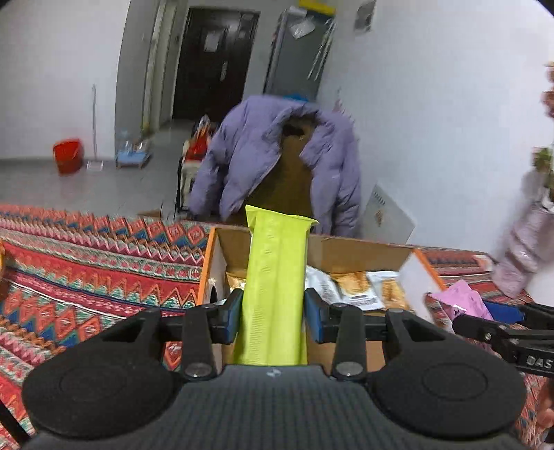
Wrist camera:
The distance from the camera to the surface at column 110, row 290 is 11 inches.
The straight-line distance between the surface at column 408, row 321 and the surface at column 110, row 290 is 13 inches.
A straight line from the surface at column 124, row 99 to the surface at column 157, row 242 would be 98 inches long.
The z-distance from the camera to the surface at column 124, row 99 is 79 inches.
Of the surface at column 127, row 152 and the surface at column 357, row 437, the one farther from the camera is the surface at column 127, row 152.
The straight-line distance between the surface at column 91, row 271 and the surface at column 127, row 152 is 96 inches.
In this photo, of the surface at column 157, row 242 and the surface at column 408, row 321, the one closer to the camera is the surface at column 408, row 321.
